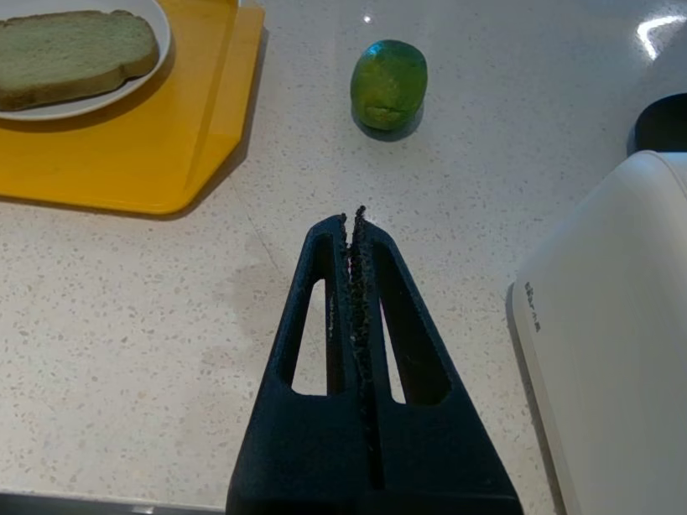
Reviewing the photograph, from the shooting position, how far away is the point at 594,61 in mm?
578

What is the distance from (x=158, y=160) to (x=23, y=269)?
13.0 centimetres

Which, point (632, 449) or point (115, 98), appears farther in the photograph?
point (115, 98)

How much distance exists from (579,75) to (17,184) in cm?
52.6

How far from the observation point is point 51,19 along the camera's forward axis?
447 millimetres

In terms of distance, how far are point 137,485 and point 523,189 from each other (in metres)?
0.364

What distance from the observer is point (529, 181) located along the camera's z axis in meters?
0.469

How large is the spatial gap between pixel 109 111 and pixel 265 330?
23.8 cm

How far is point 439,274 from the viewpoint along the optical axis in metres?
0.395

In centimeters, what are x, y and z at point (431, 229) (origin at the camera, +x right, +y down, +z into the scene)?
(6.5, -2.1, 41.8)

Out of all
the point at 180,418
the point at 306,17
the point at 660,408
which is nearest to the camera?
the point at 660,408

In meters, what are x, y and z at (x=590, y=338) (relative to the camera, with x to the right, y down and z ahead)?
(0.132, 0.044, 0.304)

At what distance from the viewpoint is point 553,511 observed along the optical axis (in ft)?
1.047

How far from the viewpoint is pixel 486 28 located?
1.905 feet

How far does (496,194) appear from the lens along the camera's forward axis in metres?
0.453

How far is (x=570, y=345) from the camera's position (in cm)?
31.8

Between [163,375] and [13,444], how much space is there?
0.302 ft

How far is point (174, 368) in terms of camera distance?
0.332 metres

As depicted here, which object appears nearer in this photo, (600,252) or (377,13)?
(600,252)

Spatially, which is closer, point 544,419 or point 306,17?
point 544,419

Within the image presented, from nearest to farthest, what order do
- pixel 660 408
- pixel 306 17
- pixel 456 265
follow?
pixel 660 408 < pixel 456 265 < pixel 306 17

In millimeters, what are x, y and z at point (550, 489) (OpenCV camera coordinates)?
(121, 137, 327)

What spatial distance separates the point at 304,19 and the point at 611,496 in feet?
1.537
